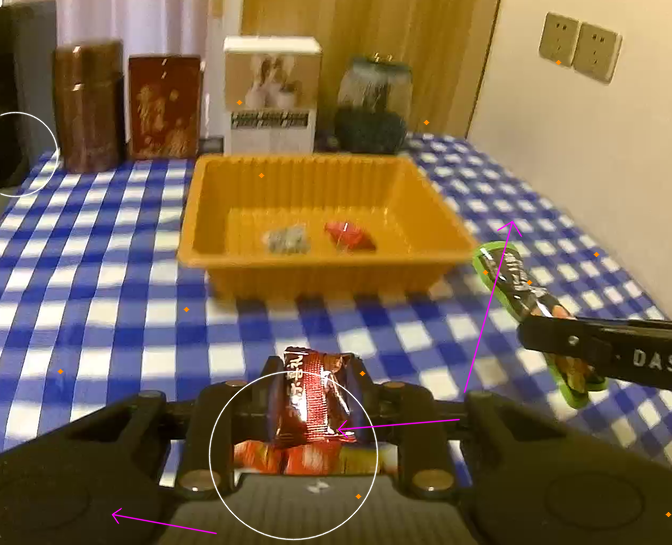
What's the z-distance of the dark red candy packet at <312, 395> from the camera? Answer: 140 mm.
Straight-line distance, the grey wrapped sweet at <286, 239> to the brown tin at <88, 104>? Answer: 357 mm.
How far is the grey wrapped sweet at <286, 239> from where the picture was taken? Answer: 408 mm.
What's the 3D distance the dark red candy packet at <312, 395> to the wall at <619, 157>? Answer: 618 mm.
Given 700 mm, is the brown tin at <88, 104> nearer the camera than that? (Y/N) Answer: Y.
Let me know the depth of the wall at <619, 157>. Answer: 489 mm.
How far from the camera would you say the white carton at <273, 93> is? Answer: 508 mm.
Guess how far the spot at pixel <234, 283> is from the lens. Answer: 341 mm.
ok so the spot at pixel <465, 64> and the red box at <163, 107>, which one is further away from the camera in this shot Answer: The spot at pixel <465, 64>.
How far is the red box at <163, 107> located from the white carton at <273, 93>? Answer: 163 mm.
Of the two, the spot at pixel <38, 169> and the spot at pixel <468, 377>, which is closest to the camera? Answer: The spot at pixel <468, 377>.
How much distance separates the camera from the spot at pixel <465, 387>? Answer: 315 mm.
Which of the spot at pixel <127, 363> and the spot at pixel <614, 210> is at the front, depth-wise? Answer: The spot at pixel <127, 363>.
